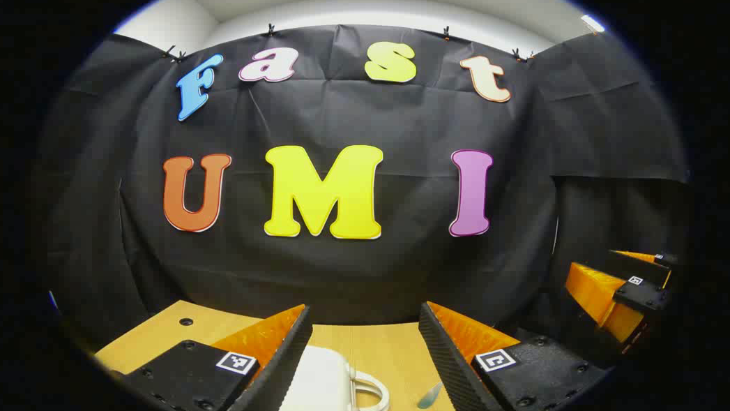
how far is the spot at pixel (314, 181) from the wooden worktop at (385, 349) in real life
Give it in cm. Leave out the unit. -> 54.1
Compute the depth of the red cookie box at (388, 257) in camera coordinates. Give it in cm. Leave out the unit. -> No red cookie box in view.
